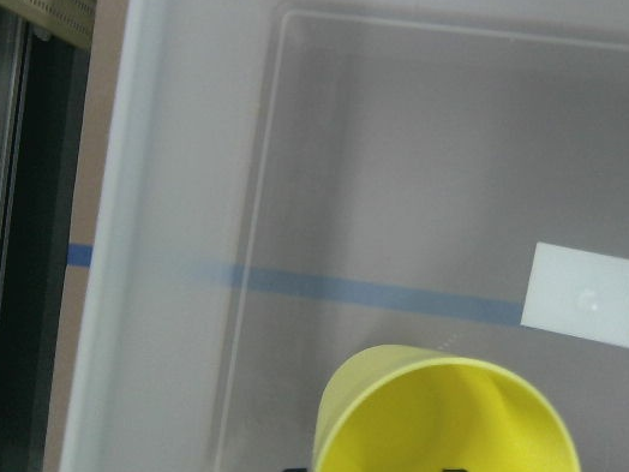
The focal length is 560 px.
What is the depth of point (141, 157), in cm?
14.9
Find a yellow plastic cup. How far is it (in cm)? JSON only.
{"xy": [448, 418], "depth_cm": 22.1}
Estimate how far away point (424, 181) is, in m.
0.24
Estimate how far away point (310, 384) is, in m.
0.24
